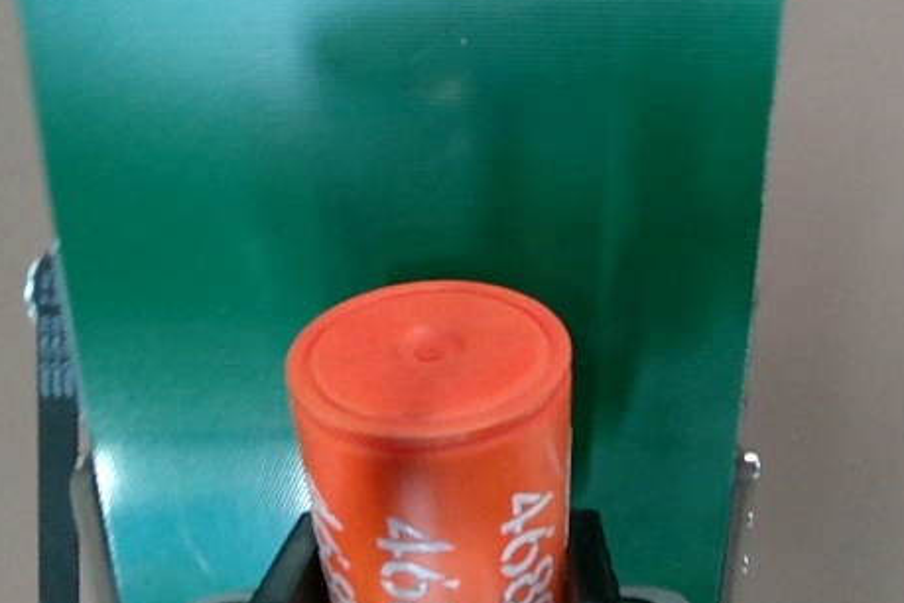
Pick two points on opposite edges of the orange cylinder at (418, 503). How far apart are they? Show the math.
Actual size ≈ 4.2 cm
Edge pixels: (312, 503), (568, 503)
Size in the image = 568 - 312 = 256 px
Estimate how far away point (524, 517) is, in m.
0.12
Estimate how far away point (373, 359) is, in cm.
12.1
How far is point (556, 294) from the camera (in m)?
0.16
